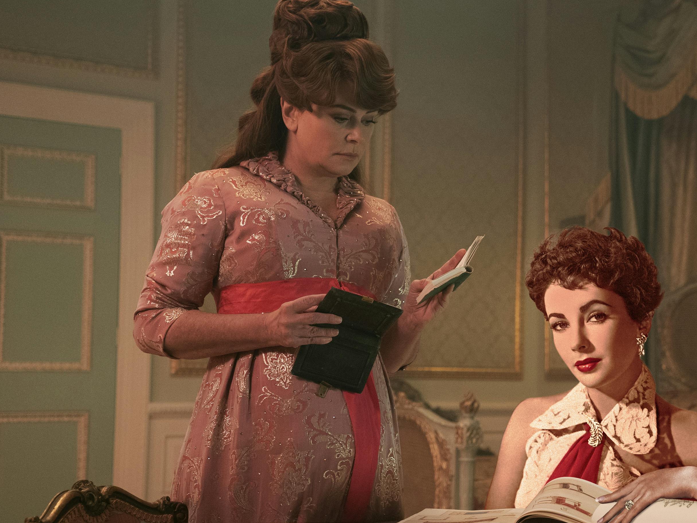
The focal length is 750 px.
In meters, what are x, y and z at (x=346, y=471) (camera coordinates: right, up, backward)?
(0.00, -0.34, -1.24)

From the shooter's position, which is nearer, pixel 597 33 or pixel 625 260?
pixel 625 260

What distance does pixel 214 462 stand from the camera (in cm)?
124

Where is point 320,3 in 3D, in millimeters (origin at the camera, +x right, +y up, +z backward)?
(-51, 471, -1375)

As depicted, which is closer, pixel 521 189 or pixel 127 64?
pixel 127 64

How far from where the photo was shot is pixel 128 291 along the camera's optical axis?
4182mm

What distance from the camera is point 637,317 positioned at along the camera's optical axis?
134cm

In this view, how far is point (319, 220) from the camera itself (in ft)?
4.47

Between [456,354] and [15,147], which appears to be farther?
[456,354]

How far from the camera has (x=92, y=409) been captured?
407cm

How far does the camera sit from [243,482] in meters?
1.22

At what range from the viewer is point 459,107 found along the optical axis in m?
5.10

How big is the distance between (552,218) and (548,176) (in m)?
0.29

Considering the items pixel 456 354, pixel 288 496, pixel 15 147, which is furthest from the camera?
pixel 456 354

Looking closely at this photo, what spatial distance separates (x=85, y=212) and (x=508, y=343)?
9.21 ft

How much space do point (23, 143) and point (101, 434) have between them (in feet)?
5.32

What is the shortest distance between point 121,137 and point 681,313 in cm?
324

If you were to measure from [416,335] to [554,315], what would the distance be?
256 mm

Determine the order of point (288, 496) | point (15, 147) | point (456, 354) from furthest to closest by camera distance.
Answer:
1. point (456, 354)
2. point (15, 147)
3. point (288, 496)

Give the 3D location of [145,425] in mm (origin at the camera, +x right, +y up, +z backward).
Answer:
(-1112, -896, -4125)

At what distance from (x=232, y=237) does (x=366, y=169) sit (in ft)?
11.6

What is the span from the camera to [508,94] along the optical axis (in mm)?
5243

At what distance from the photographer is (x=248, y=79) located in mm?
4555
